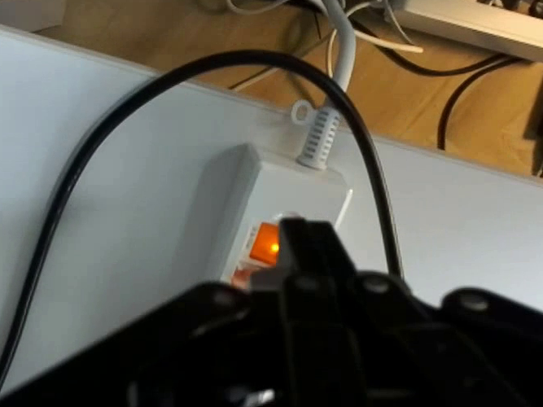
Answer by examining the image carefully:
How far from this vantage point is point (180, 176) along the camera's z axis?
1.027 ft

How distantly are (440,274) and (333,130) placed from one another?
11.5 centimetres

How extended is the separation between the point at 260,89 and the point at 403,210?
749 mm

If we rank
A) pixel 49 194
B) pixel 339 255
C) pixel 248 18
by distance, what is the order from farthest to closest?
pixel 248 18, pixel 49 194, pixel 339 255

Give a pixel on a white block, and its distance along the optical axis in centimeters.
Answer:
(487, 24), 98.4 centimeters

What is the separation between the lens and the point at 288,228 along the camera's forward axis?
0.162 metres

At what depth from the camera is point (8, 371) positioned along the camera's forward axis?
33.7 centimetres

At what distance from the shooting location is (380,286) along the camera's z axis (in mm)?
131

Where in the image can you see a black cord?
(247, 57)

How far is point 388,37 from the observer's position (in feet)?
3.423

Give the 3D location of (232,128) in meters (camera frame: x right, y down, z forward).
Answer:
(-0.021, -0.039, 0.307)

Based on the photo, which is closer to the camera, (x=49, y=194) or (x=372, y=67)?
(x=49, y=194)

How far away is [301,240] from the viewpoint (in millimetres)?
155

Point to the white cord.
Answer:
[346,53]

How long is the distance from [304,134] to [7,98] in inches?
6.01

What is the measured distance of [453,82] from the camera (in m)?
1.088

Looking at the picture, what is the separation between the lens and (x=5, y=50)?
0.921 ft

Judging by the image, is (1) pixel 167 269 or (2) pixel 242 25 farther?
(2) pixel 242 25

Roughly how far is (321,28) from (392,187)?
2.483ft

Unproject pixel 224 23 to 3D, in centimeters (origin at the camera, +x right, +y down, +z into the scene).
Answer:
(-8.1, -30.6, 100.6)

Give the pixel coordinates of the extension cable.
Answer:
[297, 189]
